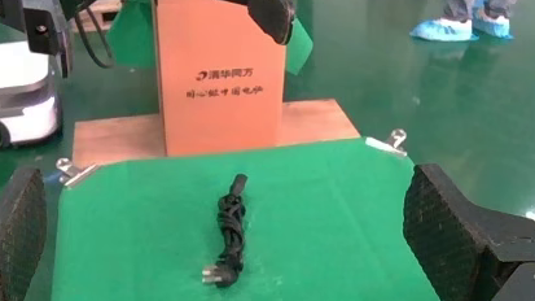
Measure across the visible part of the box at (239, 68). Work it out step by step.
Actual size ≈ 37.4 cm
Endpoints: (159, 74), (284, 66)
Size in the image = sqrt((284 - 159)^2 + (74 - 66)^2) = 125 px
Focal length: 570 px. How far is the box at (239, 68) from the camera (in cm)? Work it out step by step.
Depth = focal length * actual size / size in the image = 570 * 37.4 / 125 = 170.5 cm
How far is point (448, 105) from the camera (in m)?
2.285
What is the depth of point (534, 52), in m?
2.649
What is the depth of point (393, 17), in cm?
306.9
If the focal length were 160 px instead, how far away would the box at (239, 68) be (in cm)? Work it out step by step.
Depth = focal length * actual size / size in the image = 160 * 37.4 / 125 = 47.9 cm
